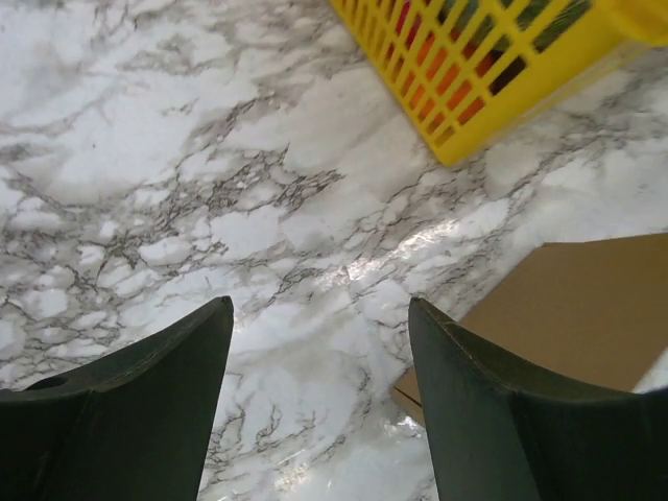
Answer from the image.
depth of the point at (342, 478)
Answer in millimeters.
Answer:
About 320 mm.
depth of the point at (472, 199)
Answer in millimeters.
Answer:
About 391 mm.
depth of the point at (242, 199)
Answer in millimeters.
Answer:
About 352 mm.
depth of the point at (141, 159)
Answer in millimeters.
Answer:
About 344 mm.
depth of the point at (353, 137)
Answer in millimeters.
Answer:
About 383 mm.
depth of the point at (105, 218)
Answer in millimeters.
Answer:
About 329 mm.
